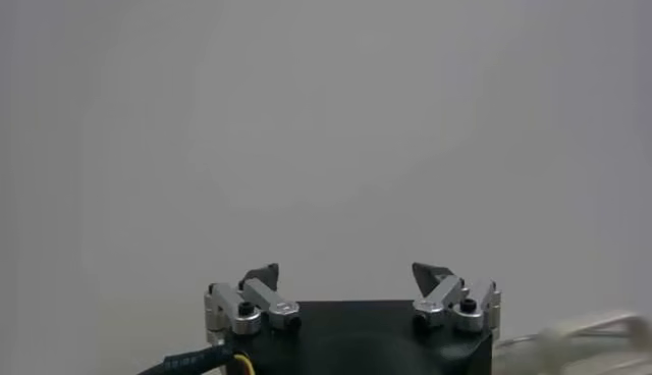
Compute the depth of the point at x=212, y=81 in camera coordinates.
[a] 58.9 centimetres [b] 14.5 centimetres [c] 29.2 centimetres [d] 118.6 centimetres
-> a
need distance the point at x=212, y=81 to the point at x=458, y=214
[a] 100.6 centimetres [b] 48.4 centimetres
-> b
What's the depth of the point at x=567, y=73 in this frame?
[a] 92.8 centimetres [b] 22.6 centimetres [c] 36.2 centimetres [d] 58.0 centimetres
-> d
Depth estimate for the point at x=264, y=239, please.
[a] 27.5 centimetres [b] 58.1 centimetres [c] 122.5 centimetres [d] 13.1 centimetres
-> b
